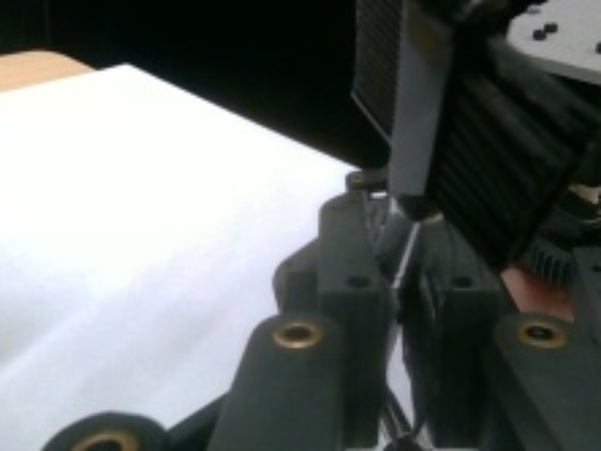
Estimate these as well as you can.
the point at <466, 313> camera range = 7.6 centimetres
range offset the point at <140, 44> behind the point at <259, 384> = 119.3 centimetres
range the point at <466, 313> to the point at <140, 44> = 129.8 centimetres
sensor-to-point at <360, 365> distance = 8.0 centimetres
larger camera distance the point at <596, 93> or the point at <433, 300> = the point at <596, 93>
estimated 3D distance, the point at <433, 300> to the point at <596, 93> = 13.1 centimetres
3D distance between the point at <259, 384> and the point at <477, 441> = 3.6 centimetres
